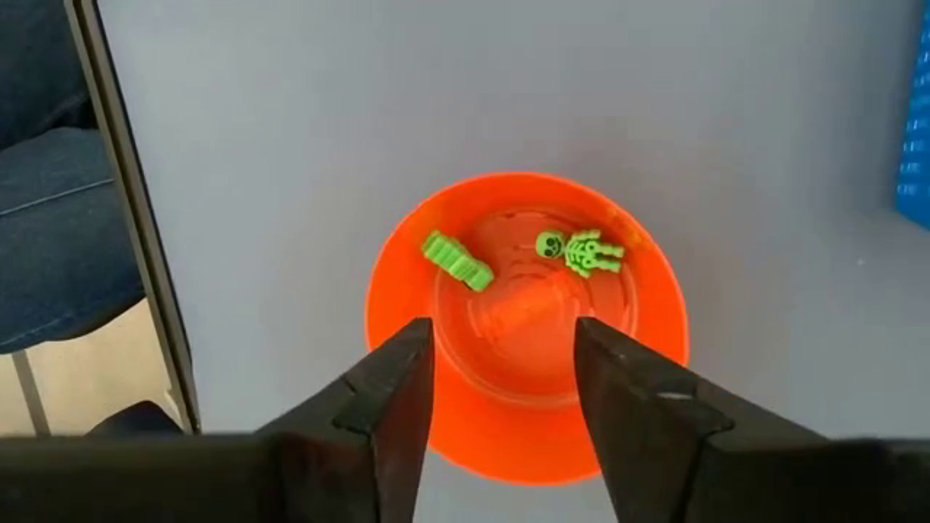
Where's the orange bowl seen at (509, 430) relative to you, gripper frame, all three ways? Answer: Right: 0.4 in, down: 3.3 in and forward: 2.7 in.
